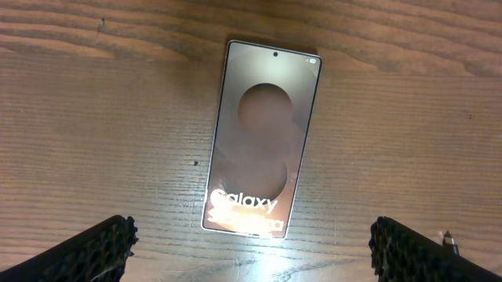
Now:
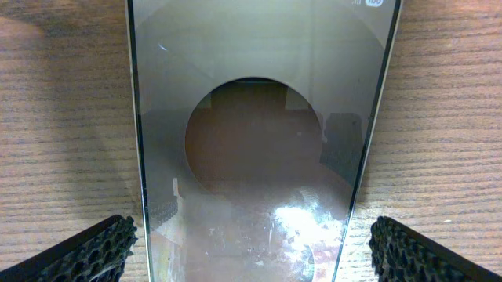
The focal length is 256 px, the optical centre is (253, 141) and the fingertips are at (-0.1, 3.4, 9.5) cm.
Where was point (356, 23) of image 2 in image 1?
[304, 69]
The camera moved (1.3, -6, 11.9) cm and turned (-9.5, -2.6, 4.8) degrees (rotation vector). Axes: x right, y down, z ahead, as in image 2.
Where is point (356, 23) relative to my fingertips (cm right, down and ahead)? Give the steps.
Same point in image 1: (304, 69)
Lens distortion: too large to triangulate
Depth by eye ≈ 8.1 cm
Right of the camera = (x - centre x) * depth / focal length = (356 - 253) * 8.1 / 256 = 3.3 cm
Down from the camera = (y - centre y) * depth / focal length = (23 - 141) * 8.1 / 256 = -3.7 cm
From the fingertips = (right, down, depth) - fingertips = (3.3, -3.7, 8.1) - (-0.1, 3.4, 9.5) = (3.4, -7.1, -1.4) cm
Would the fingertips close on that exact spot? no
